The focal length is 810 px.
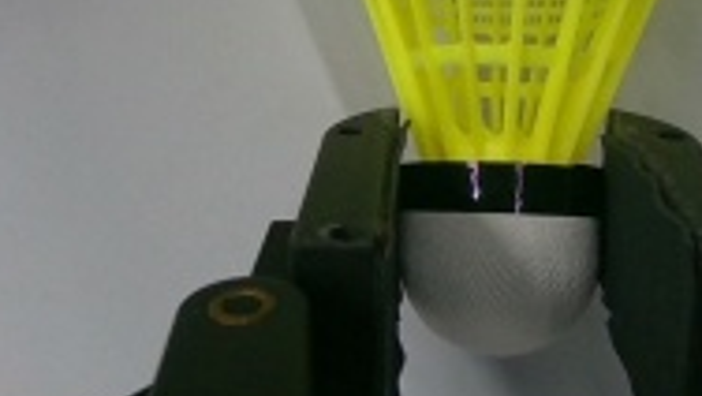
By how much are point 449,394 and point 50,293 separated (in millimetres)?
69

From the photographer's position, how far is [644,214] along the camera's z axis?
8.0 centimetres

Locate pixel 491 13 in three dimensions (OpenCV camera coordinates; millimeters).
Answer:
(16, -21, 88)

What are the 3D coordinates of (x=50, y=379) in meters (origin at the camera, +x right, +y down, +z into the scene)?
(-0.048, 0.029, 0.139)

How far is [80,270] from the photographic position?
0.14 meters

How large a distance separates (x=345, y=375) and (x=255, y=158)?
2.75 inches

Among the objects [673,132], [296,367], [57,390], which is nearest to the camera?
[296,367]

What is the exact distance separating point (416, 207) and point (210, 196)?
0.06 m

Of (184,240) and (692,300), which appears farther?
(184,240)

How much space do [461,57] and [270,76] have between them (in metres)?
0.06

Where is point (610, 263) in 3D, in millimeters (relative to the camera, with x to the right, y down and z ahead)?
(30, 7, 92)

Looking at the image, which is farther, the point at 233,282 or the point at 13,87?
the point at 13,87

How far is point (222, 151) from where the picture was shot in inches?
5.59

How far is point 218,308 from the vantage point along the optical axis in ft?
0.23

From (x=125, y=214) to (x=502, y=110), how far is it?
0.253 ft

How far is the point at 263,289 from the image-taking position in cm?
7.3

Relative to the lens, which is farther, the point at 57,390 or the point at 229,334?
the point at 57,390

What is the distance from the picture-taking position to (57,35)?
0.509ft

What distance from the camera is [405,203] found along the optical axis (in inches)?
3.61

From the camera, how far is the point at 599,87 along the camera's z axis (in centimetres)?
9.2

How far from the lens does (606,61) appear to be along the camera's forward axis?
91mm

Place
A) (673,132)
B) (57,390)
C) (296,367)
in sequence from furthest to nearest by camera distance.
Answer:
(57,390) → (673,132) → (296,367)

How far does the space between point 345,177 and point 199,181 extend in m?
0.06
